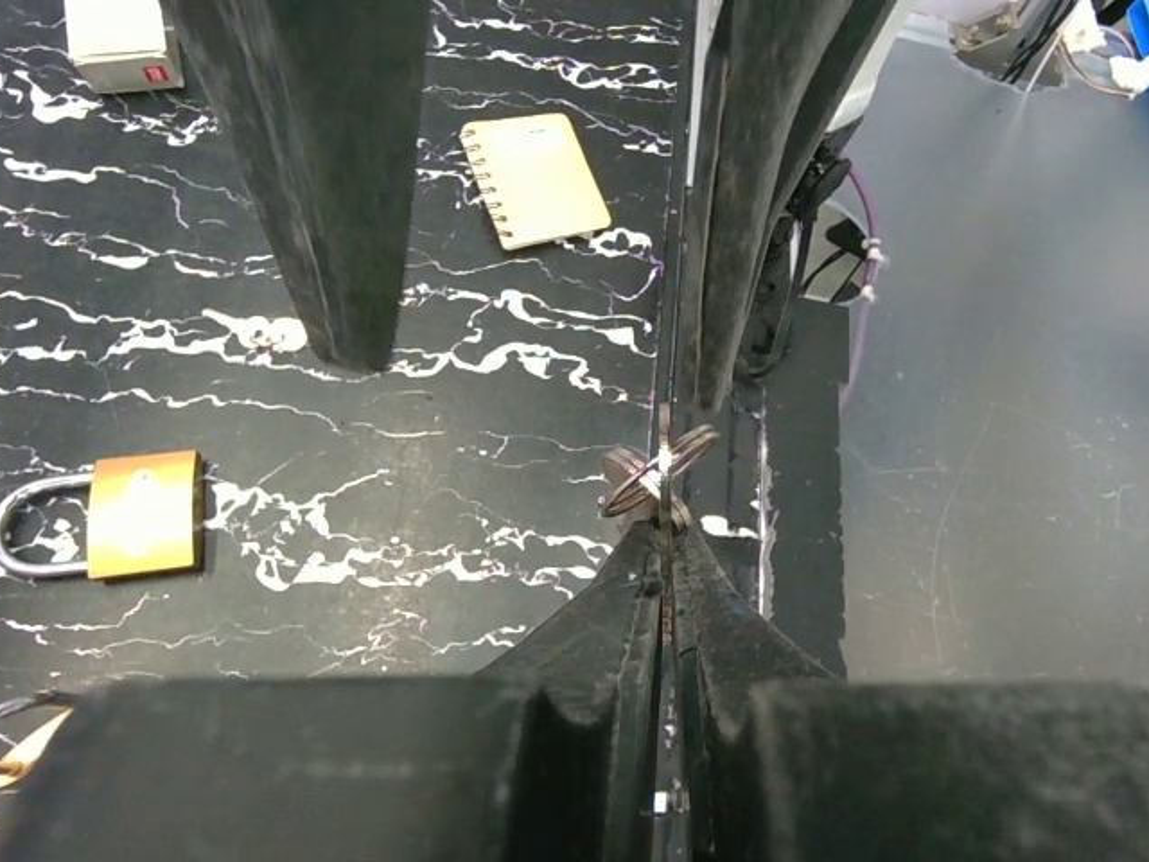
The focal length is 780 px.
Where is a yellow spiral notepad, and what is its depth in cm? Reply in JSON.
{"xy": [535, 178], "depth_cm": 55.2}
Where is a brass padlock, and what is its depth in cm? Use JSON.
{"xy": [144, 485], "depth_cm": 41.9}
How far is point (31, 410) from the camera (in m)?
0.44
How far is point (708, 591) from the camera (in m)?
0.10
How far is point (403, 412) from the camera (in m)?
0.48
